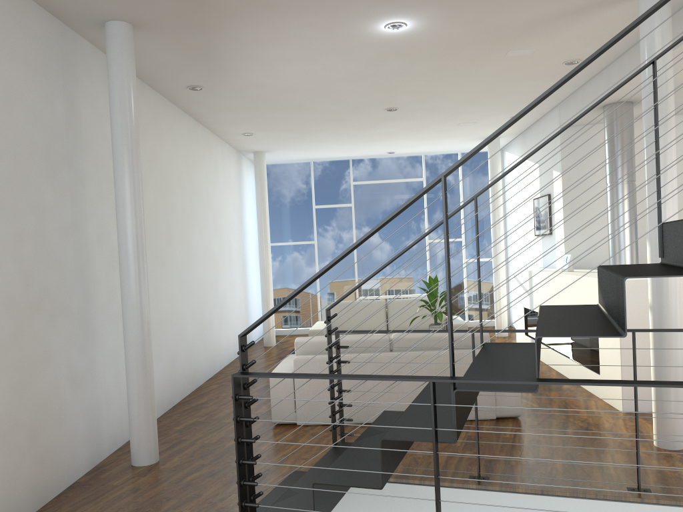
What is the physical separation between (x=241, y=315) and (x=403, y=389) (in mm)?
3523

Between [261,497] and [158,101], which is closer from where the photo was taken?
[261,497]

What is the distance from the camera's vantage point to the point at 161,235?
444 cm

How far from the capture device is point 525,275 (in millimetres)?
5998

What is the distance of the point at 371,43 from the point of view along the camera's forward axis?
3.68 m

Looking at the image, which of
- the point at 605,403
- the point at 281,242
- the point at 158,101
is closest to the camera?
the point at 605,403

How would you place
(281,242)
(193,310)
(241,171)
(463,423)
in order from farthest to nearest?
(281,242) → (241,171) → (193,310) → (463,423)

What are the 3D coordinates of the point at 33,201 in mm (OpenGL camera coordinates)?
(-1454, 330, -2793)

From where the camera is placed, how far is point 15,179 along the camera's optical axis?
2659 millimetres

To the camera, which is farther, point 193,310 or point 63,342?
point 193,310

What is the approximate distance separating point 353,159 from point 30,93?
567 cm

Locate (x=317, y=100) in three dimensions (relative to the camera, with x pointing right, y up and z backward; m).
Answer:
(-0.21, 1.44, -4.98)

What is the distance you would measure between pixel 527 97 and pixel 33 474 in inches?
185

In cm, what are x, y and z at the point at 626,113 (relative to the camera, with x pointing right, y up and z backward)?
(227, 126, -470)

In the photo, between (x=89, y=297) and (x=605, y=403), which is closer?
(x=89, y=297)

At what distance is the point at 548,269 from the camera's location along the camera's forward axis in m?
5.97

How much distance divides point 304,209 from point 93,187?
499cm

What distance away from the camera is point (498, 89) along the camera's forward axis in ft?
16.1

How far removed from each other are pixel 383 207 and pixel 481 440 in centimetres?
521

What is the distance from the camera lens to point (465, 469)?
295 cm

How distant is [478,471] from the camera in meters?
2.80

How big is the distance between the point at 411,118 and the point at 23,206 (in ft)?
13.1

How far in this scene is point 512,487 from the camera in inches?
106
